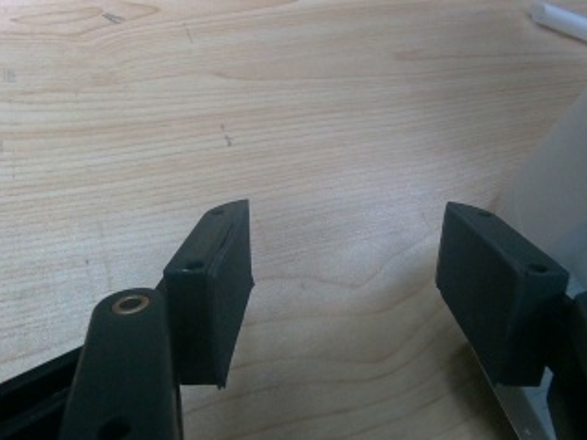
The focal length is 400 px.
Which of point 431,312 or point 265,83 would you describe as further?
point 265,83

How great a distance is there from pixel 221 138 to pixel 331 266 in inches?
2.67

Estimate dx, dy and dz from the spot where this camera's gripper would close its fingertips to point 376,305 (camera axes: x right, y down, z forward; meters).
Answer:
(0.014, 0.021, 0.019)

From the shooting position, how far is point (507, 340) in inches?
2.95

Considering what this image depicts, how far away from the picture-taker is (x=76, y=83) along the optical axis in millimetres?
165

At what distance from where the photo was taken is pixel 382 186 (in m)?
0.157

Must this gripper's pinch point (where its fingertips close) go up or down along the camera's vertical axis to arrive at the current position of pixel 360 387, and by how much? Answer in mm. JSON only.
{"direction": "down", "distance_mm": 43}

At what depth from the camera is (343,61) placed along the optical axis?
19.3 centimetres

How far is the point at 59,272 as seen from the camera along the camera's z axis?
0.412 ft

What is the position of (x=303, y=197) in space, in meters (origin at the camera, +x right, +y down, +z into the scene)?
(0.004, -0.009, 0.150)

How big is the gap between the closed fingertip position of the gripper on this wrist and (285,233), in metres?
0.033

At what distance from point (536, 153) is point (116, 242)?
0.138m

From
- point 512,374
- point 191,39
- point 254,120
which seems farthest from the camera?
point 191,39

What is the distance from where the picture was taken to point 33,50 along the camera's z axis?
0.562 ft

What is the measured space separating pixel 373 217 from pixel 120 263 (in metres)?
0.089

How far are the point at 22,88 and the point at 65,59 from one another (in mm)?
22

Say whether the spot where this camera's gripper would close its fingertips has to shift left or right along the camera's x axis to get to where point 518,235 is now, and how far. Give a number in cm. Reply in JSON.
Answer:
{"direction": "right", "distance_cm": 3.4}

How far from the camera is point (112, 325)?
2.50 inches

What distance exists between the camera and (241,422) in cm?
11.0

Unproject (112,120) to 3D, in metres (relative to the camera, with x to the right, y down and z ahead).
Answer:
(-0.070, -0.039, 0.158)

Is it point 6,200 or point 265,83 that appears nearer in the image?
point 6,200

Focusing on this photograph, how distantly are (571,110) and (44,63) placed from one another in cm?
19.5

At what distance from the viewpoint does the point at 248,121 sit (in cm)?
16.6

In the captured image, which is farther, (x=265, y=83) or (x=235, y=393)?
(x=265, y=83)

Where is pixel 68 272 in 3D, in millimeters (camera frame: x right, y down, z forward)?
(-69, 16, 126)

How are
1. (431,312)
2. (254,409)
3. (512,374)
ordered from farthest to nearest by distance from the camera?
(431,312)
(254,409)
(512,374)

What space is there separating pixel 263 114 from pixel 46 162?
0.082 meters
